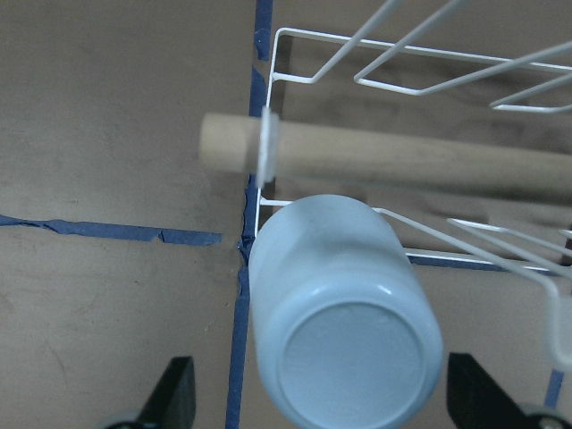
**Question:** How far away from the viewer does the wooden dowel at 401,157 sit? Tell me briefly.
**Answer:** Looks like 0.097m.

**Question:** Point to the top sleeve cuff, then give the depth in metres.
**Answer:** I don't see any top sleeve cuff in this image.

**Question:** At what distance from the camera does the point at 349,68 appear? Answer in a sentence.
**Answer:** It's roughly 0.258m from the lens.

